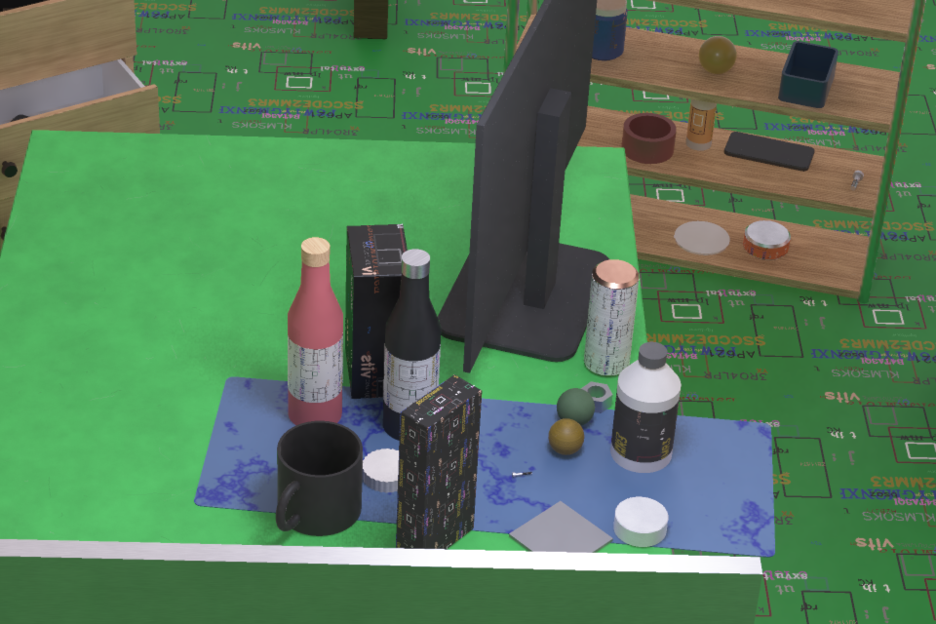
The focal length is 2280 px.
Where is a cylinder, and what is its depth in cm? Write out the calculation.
Position in the image: (641, 522)
Opposite edges: (614, 522), (667, 522)
Size in pixels = 667 - 614 = 53 px
Real size ~ 5.6 cm
Distance = focal length * real size / size in pixels = 2280 * 5.6 / 53 = 240.9 cm
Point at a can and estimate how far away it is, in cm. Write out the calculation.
Position in the image: (610, 317)
Opposite edges: (605, 376), (617, 260)
Size in pixels = sqrt((617 - 605)**2 + (376 - 260)**2) = 117 px
Real size ~ 13.9 cm
Distance = focal length * real size / size in pixels = 2280 * 13.9 / 117 = 270.9 cm
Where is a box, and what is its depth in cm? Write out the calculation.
Position in the image: (370, 301)
Opposite edges: (374, 397), (377, 226)
Size in pixels = sqrt((377 - 374)**2 + (397 - 226)**2) = 171 px
Real size ~ 19.5 cm
Distance = focal length * real size / size in pixels = 2280 * 19.5 / 171 = 260.0 cm
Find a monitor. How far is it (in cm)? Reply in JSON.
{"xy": [528, 200], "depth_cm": 260.6}
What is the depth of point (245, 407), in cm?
254.8
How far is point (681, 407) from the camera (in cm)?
388.5
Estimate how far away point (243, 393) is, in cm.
256.7
